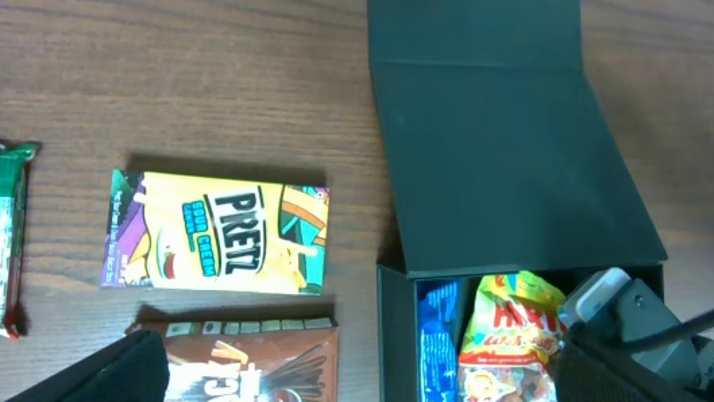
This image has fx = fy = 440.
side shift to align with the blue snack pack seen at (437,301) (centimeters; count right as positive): +5.8
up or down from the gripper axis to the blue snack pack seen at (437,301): down
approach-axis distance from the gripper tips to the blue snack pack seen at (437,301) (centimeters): 18.4
